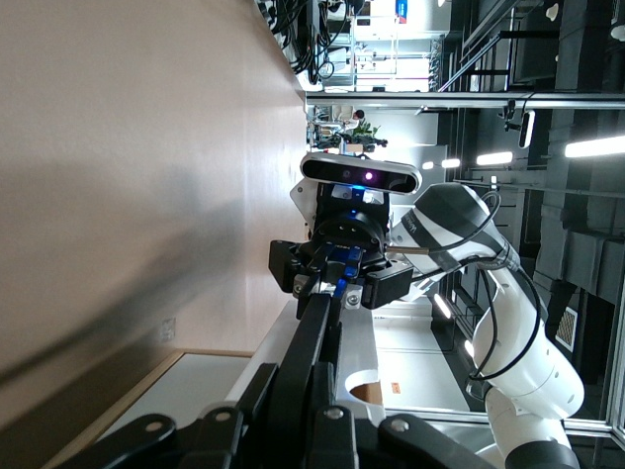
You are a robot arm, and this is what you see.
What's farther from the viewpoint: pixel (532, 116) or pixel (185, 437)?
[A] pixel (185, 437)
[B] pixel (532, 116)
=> [B]
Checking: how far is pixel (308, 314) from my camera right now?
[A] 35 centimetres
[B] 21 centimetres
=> [B]
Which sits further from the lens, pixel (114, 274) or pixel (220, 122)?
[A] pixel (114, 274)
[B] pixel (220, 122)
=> [B]
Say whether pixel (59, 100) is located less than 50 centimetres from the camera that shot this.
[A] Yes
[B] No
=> [A]
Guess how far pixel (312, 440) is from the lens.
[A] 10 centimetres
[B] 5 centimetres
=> [A]
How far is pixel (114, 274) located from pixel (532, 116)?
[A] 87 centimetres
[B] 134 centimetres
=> [B]
